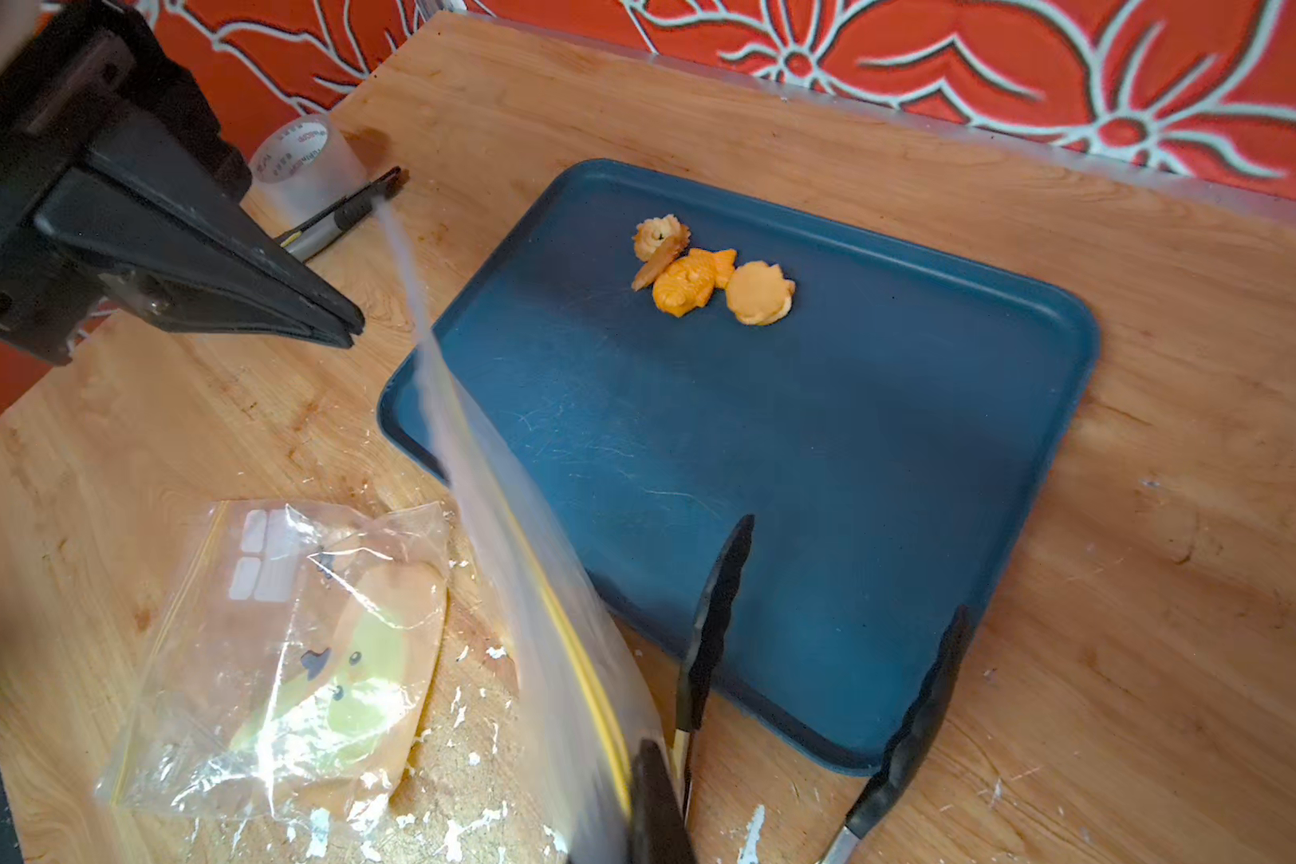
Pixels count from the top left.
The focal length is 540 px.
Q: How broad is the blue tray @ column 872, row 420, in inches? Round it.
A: 11in
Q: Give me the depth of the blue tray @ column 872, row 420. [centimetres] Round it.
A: 30cm
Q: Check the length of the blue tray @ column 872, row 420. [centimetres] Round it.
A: 39cm
